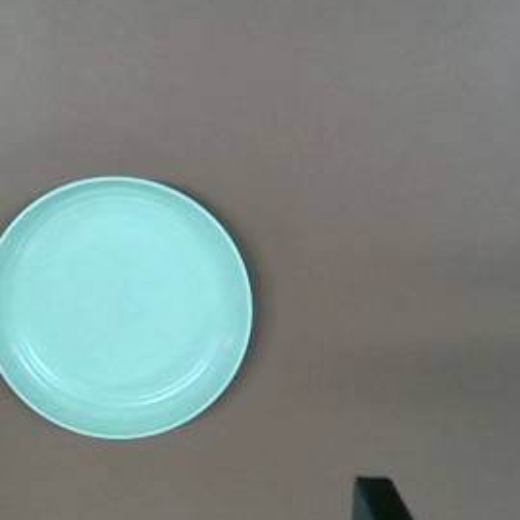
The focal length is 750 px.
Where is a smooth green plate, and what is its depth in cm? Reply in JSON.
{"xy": [118, 297], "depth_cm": 56.4}
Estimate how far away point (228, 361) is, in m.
0.554
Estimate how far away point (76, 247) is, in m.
0.558
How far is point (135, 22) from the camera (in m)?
0.538
